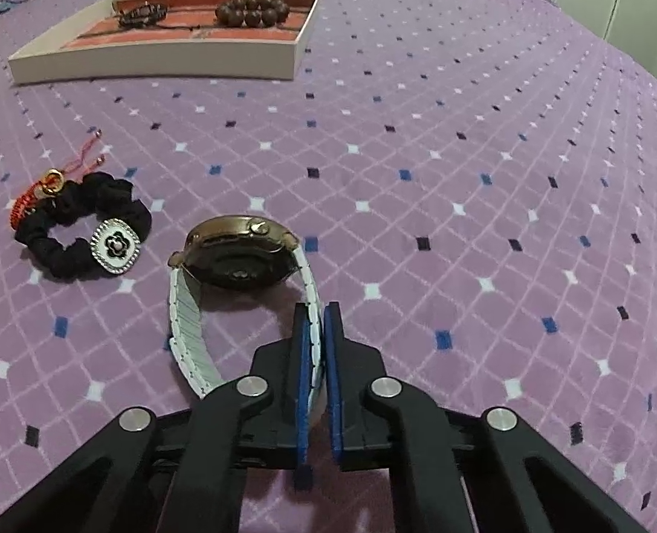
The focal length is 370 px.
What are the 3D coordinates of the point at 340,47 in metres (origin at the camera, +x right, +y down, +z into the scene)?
(0.015, -0.223, 0.336)

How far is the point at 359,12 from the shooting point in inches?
16.70

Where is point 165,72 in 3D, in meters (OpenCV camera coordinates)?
(-0.144, -0.168, 0.274)

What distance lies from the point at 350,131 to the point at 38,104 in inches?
11.44

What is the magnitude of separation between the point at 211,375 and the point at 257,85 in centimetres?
23.8

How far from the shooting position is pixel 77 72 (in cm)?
26.8

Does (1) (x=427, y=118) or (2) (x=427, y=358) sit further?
(1) (x=427, y=118)

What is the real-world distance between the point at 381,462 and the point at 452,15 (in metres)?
0.607

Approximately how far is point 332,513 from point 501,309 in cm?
10.8

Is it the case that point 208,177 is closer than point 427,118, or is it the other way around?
point 208,177

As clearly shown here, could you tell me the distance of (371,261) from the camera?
16.7cm

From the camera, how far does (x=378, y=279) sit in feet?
0.527

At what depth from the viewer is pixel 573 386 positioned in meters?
0.129

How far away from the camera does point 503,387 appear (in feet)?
0.429

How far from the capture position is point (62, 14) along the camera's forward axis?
472 mm

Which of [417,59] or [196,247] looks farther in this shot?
[417,59]

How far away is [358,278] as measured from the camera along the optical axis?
160 millimetres

